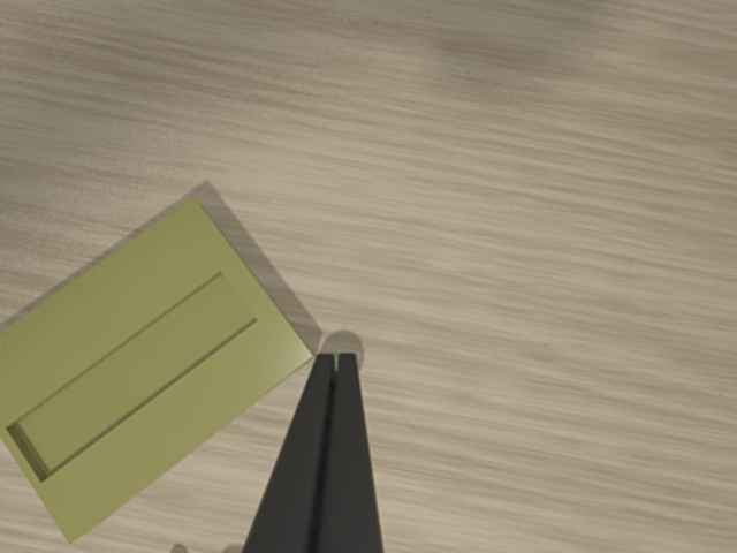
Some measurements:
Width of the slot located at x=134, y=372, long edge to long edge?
around 4.2 centimeters

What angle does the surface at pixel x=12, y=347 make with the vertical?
around 90 degrees

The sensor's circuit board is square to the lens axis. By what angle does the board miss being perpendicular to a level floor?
around 80 degrees

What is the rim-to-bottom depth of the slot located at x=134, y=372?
around 0.9 centimeters

